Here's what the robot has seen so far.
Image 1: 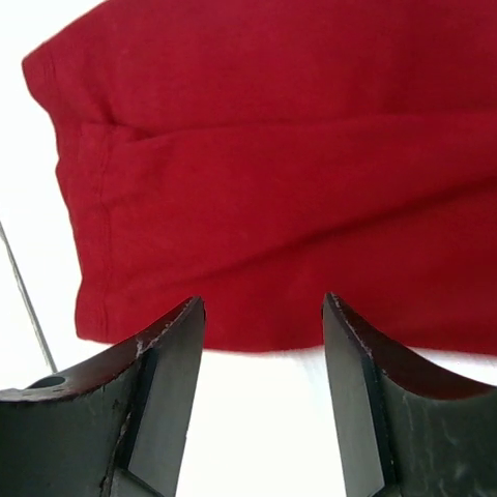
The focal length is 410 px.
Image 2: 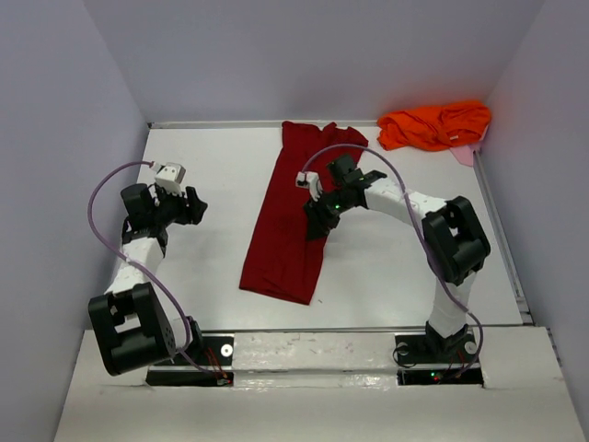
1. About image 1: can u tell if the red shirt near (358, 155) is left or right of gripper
Right.
